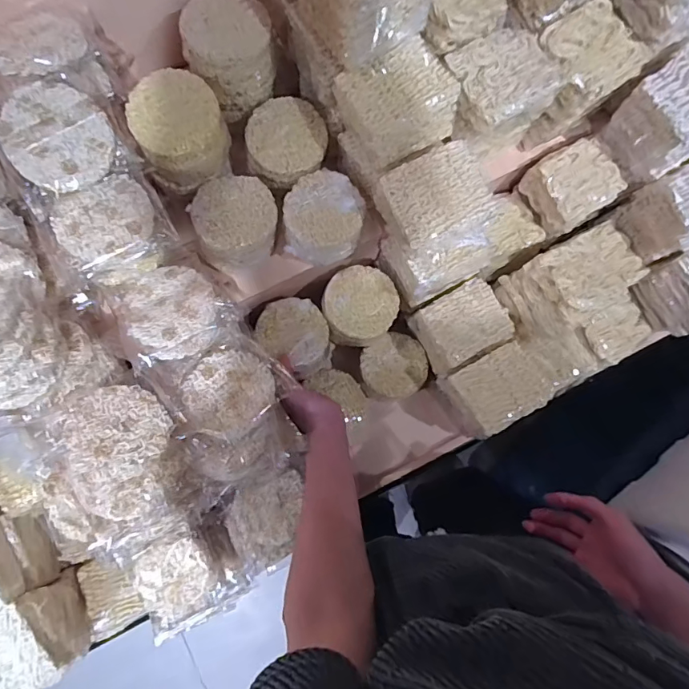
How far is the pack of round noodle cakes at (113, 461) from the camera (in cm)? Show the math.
Opposite edges: (121, 385), (121, 556)
True size ≈ 20.8 cm
Size in pixels = 556 − 385 = 171 px
Focal length ≈ 480 px
Distance from the camera = focal length × true size ÷ size in pixels = 480 × 20.8 ÷ 171 = 58.4 cm
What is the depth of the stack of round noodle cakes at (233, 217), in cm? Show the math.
Opposite edges: (233, 175), (234, 270)
True size ≈ 13.7 cm
Size in pixels = √((234 − 233)² + (270 − 175)²) = 95 px
Distance from the camera = focal length × true size ÷ size in pixels = 480 × 13.7 ÷ 95 = 69.2 cm
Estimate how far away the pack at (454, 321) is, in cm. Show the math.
Opposite edges: (426, 355), (507, 310)
True size ≈ 14.8 cm
Size in pixels = √((507 − 426)² + (355 − 310)²) = 93 px
Distance from the camera = focal length × true size ÷ size in pixels = 480 × 14.8 ÷ 93 = 76.4 cm
